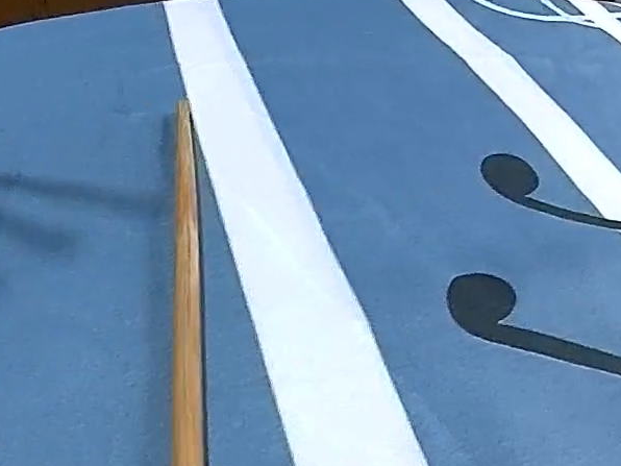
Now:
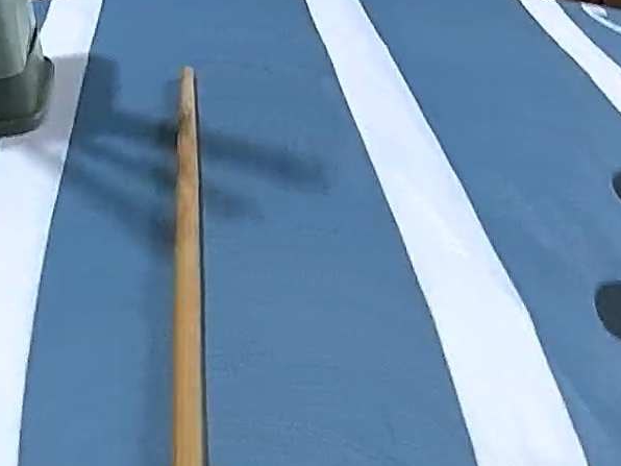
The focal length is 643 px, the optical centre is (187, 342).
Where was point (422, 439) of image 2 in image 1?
[240, 465]
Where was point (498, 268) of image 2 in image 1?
[338, 277]
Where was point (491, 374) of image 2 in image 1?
[321, 391]
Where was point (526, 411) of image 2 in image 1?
[360, 426]
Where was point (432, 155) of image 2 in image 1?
[278, 167]
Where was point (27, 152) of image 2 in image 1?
out of view
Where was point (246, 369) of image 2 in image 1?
[63, 408]
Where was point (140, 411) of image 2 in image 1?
out of view
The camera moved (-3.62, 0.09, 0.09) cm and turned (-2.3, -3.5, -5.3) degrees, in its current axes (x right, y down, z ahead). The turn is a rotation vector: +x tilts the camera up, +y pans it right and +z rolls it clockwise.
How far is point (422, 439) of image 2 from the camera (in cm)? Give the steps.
In image 1: (240, 465)
Lens distortion: too large to triangulate
Estimated depth ≈ 14.1 cm
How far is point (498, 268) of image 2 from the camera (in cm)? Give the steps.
In image 1: (338, 277)
Lens distortion: too large to triangulate
Estimated depth ≈ 17.2 cm
